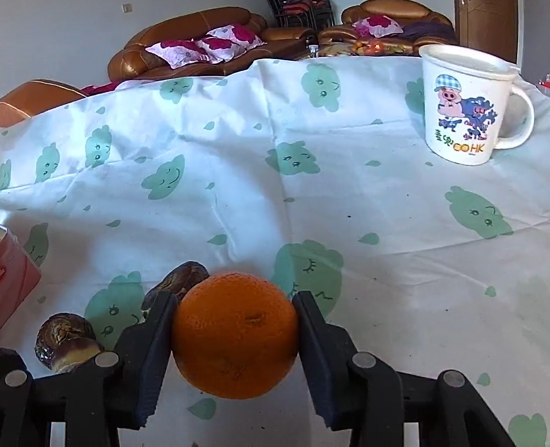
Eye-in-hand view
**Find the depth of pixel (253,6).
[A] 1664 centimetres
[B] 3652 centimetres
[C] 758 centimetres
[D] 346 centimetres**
D

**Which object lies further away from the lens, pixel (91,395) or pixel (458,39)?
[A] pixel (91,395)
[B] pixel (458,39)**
B

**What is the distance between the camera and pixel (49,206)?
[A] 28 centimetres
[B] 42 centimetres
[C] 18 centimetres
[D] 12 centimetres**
A

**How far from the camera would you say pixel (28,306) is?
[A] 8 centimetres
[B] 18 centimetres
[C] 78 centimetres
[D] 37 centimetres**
B

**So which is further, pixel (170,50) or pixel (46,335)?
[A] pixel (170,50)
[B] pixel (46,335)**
A

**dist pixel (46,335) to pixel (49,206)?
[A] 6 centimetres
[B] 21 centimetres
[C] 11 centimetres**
B

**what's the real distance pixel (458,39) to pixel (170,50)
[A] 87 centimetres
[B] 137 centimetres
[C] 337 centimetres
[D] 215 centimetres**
C

